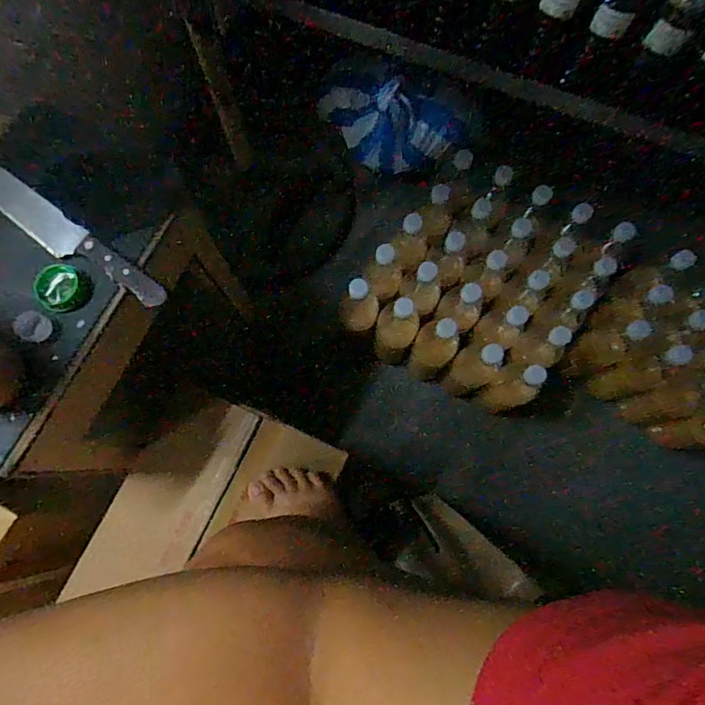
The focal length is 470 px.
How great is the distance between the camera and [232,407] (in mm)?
712

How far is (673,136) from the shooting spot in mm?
569

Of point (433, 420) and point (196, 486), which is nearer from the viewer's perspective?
point (196, 486)

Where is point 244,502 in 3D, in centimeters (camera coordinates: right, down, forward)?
(-15.3, 21.3, 67.3)

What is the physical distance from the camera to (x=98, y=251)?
0.53 meters

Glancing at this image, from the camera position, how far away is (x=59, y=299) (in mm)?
517

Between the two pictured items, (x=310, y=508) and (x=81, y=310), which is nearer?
(x=81, y=310)

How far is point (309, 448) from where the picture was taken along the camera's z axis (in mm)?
698

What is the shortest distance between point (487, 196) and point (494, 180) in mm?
30

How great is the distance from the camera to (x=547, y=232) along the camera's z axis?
2.757 feet

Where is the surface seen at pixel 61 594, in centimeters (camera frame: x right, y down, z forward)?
(-39.5, 32.7, 64.3)

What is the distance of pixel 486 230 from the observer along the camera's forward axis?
2.936ft

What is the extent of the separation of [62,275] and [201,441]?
30.3cm

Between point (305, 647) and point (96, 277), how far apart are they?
45.5 centimetres

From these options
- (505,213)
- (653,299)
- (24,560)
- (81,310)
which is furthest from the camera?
(505,213)

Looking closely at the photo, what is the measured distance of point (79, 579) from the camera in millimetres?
657

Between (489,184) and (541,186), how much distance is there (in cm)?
9.5

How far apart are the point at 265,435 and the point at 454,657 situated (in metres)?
0.51

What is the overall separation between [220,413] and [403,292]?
0.39 meters

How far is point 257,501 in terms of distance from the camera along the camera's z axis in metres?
0.67

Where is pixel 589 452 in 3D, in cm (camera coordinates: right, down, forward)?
(38.2, 16.2, 76.5)

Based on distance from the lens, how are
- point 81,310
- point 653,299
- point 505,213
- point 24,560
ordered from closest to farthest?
point 81,310 → point 24,560 → point 653,299 → point 505,213
